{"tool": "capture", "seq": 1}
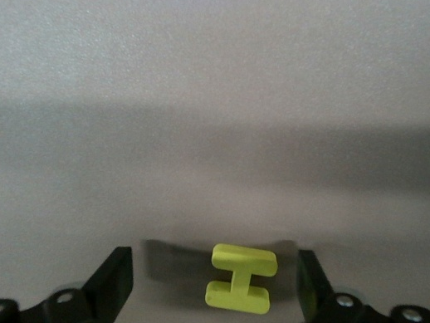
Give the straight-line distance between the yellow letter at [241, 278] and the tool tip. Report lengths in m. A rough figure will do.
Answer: 0.02 m
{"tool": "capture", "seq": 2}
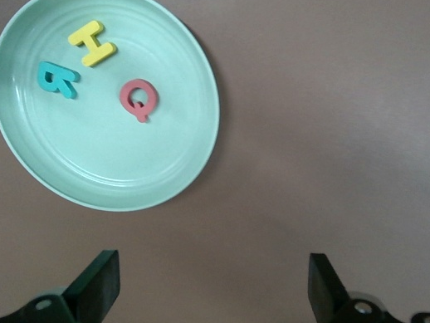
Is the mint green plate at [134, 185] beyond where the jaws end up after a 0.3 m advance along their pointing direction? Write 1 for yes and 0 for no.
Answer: 0
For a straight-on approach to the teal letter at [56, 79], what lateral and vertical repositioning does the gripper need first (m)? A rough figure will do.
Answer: Left by 0.15 m, then up by 0.11 m
